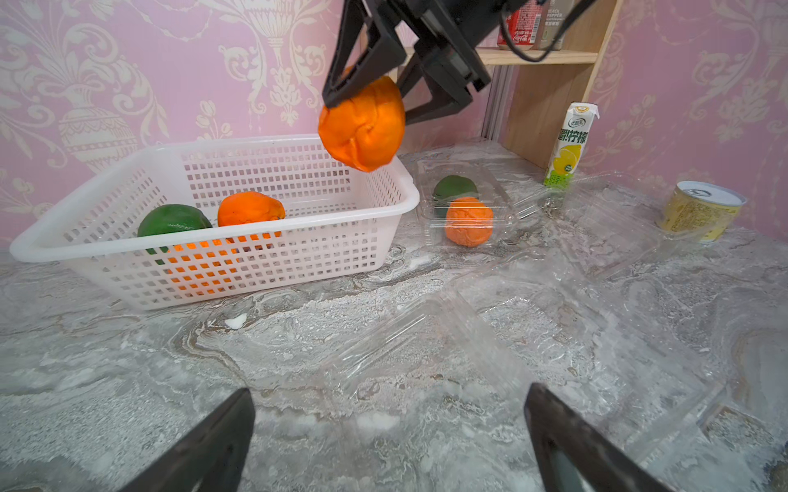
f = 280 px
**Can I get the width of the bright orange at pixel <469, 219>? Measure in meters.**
About 0.061 m.

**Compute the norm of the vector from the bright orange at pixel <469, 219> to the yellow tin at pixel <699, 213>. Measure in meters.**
It comes to 0.347 m.

